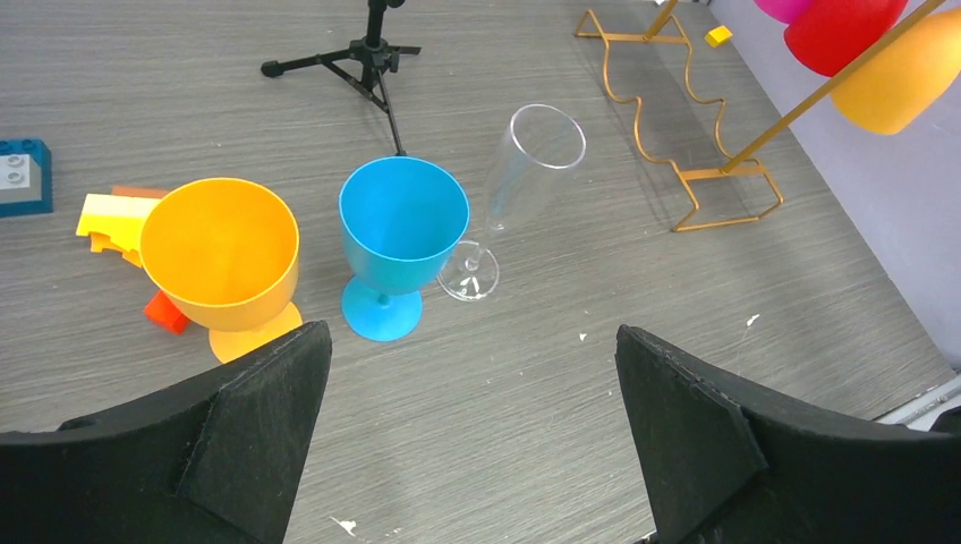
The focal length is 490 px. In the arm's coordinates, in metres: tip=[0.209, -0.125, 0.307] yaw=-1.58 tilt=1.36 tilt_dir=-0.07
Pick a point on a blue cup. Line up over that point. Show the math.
Blue cup: at (405, 209)
Going straight down, the gripper lands at: (376, 456)
Gap right in the image ≈ -0.005 m, ignoring height (the point only appears right of the landing spot because of the viewpoint)
Gap up in the image ≈ 0.167 m
Image right, in the arm's axes = (cos(yaw), sin(yaw)) = (cos(-1.58), sin(-1.58)) = (-0.009, -1.000)
Image up, in the arm's axes = (-sin(yaw), cos(yaw)) = (1.000, -0.009)
Move = gap right × image right + gap up × image up = -0.005 × (-0.009, -1.000) + 0.167 × (1.000, -0.009) = (0.167, 0.003) m
Goal = tip + move = (0.209, -0.125) + (0.167, 0.003) = (0.376, -0.122) m
Distance to move = √(0.167² + 0.003²) = 0.167 m
Lined up to begin with (within 0.02 m)? 0.167 ≥ 0.02, so no
